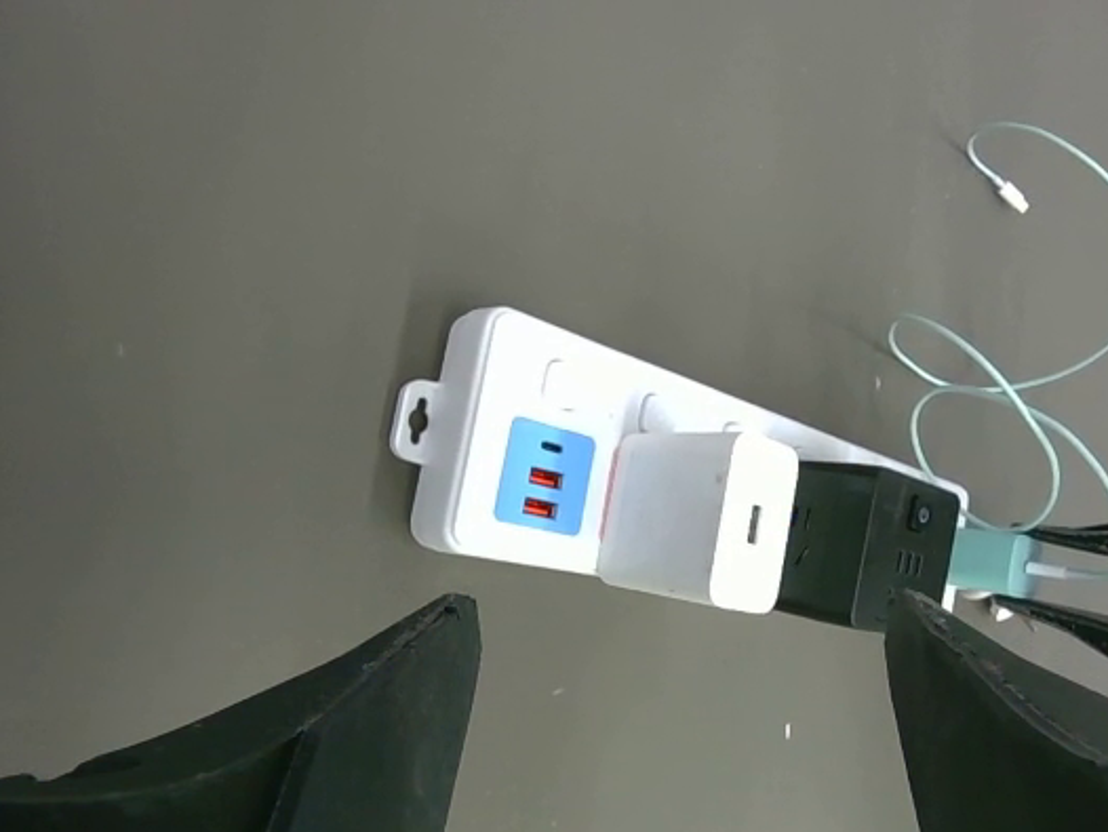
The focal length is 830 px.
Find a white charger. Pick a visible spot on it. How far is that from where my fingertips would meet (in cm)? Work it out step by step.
Where the fingertips would meet: pixel (679, 613), depth ≈ 14.9 cm
White charger: pixel (698, 504), depth ≈ 25.3 cm
Ahead = object depth - fingertip depth = 25.3 - 14.9 = 10.4 cm
Right of the fingertips ≈ 0.6 cm
Down from the fingertips ≈ -2.0 cm
Distance = sqrt(ahead^2 + right^2 + down^2) = sqrt(10.4^2 + 0.6^2 + (-2.0)^2) = 10.6 cm
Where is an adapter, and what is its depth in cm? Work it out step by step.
Location: (871, 527)
Edges: (855, 626), (883, 468)
Size in the image = sqrt((883 - 855)^2 + (626 - 468)^2) = 160 px
Actual size ≈ 5.6 cm
Distance = focal length * actual size / size in the image = 830 * 5.6 / 160 = 29.1 cm
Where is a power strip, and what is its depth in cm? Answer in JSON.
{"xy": [521, 426], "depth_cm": 26.1}
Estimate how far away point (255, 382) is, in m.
0.24
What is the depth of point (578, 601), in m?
0.32
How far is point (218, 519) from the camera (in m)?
0.23
